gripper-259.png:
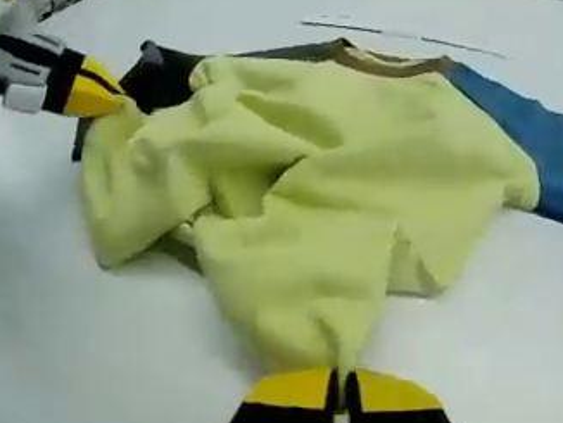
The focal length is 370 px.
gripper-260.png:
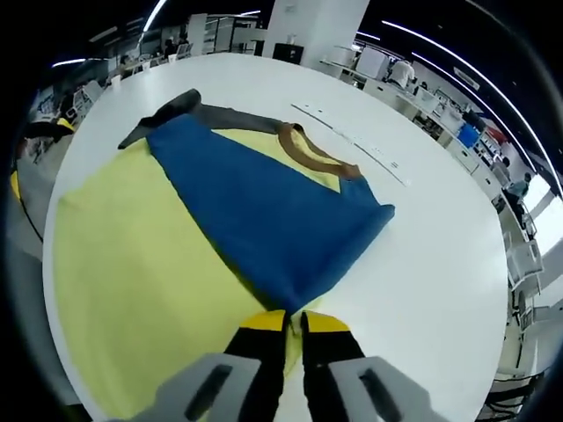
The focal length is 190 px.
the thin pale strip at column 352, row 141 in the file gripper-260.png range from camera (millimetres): 306
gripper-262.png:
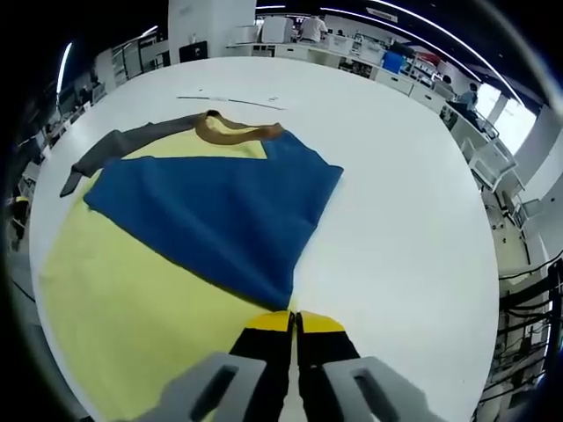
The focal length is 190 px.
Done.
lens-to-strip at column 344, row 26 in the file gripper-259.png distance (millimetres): 453
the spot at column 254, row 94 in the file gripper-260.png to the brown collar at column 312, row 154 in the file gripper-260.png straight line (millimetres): 280
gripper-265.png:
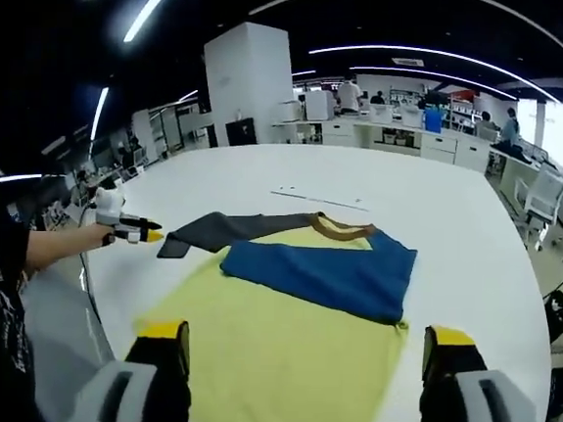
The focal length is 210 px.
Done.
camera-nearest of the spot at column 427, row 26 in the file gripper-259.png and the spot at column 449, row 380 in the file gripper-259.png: spot at column 449, row 380 in the file gripper-259.png
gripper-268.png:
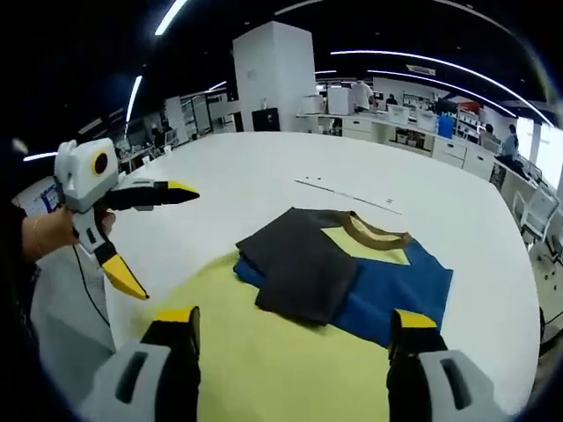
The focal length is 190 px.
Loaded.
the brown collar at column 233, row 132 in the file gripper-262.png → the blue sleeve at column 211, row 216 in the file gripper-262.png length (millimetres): 131
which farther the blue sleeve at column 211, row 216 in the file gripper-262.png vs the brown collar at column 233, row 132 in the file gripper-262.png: brown collar
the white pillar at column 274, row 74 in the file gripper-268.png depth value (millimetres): 2075
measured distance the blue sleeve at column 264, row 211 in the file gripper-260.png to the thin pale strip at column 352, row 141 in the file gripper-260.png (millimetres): 237
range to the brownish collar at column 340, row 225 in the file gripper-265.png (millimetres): 413
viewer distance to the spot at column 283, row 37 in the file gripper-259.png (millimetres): 446
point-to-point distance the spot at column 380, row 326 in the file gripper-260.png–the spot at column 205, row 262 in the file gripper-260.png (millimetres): 164
